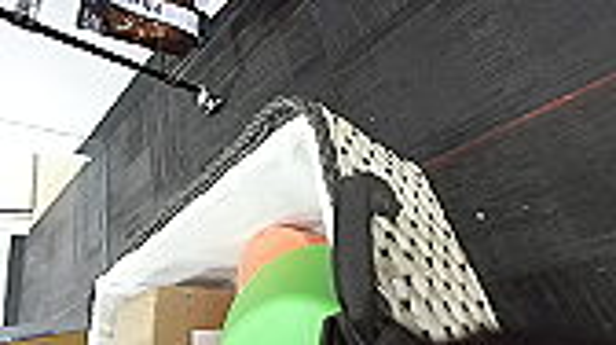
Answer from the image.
1. From this vantage point, how far off is the spot at pixel column 581, row 67? (Unit: m) Roughly is fine.
0.5 m
2. Is the camera more than 0.87 m away from the spot at pixel column 45, row 108?
Yes
3. How big is the depth gap between the spot at pixel column 27, row 284 and the spot at pixel column 603, row 152? (Unit: m) Roughly is fine.
2.0 m
